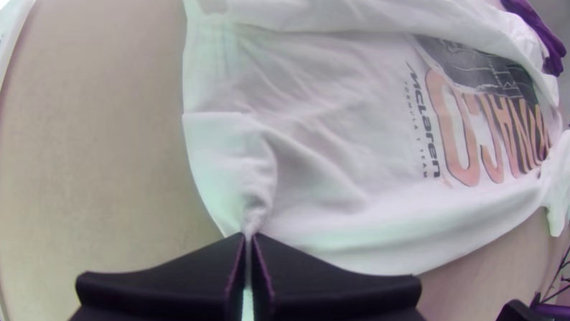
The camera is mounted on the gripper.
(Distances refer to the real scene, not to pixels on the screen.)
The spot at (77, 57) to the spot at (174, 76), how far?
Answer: Approximately 10 cm
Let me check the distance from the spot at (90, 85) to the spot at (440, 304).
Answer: Approximately 31 cm
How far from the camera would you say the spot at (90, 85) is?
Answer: Approximately 13 cm
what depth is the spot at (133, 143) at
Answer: Approximately 13 cm
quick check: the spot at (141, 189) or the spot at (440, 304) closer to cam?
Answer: The spot at (141, 189)
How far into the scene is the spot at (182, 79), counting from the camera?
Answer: Approximately 14 cm
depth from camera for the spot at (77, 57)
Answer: Approximately 13 cm
